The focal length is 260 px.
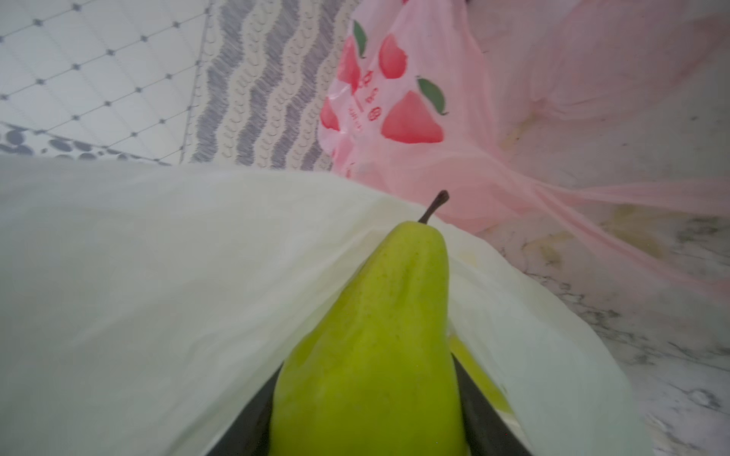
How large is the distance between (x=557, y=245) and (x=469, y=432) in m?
0.187

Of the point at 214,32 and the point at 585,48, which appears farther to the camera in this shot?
the point at 214,32

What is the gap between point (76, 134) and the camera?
0.327 meters

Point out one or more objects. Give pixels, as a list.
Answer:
- white lemon-print bag (158, 276)
- yellow-green pear (375, 308)

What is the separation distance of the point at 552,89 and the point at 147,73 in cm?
45.4

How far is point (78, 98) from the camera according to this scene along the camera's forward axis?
31.0 centimetres

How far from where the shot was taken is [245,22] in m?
0.332

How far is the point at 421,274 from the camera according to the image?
85mm

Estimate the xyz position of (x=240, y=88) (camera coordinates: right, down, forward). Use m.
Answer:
(-0.176, -0.182, 0.371)

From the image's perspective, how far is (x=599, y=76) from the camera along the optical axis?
198 millimetres

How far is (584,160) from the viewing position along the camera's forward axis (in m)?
0.198

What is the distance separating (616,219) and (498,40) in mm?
202

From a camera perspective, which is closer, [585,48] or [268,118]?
[585,48]

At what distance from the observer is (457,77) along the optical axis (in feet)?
0.675

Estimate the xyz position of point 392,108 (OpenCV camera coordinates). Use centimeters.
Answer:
(2.6, -8.9, 21.3)

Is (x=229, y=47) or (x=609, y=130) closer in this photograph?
(x=609, y=130)

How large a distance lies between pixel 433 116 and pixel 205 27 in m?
0.317

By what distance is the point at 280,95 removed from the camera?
0.397 metres
